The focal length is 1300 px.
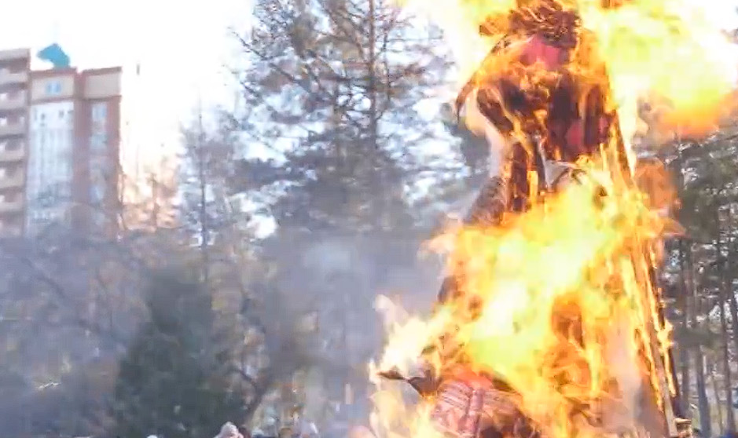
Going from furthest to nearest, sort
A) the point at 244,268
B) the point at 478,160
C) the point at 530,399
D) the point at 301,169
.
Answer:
the point at 244,268 → the point at 301,169 → the point at 478,160 → the point at 530,399

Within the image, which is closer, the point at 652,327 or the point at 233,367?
the point at 652,327

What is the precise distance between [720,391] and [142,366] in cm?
2551

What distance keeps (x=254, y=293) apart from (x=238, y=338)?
1375 millimetres

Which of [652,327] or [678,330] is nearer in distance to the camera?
[652,327]

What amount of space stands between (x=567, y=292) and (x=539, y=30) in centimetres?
179

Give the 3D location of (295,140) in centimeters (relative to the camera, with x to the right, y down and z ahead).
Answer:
(-166, -179, 2979)

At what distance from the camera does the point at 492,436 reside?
7.92m

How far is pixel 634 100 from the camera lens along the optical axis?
29.0ft

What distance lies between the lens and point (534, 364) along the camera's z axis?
7894 millimetres

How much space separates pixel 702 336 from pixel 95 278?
17563 mm

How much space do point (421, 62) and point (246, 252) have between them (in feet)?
38.0

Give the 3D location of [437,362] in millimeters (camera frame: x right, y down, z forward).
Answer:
(427, 896, 8082)

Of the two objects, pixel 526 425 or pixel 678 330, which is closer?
pixel 526 425

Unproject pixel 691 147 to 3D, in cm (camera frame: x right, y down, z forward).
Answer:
(763, -171, 3038)

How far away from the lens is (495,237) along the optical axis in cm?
831

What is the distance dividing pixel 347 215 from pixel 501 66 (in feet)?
66.3

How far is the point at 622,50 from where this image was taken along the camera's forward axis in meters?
8.60

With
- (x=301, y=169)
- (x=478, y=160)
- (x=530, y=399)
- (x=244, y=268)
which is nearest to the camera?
(x=530, y=399)

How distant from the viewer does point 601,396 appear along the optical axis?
25.7 feet

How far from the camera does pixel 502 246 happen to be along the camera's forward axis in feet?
26.9

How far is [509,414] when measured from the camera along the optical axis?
7.88m

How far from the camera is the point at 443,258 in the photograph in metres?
8.78
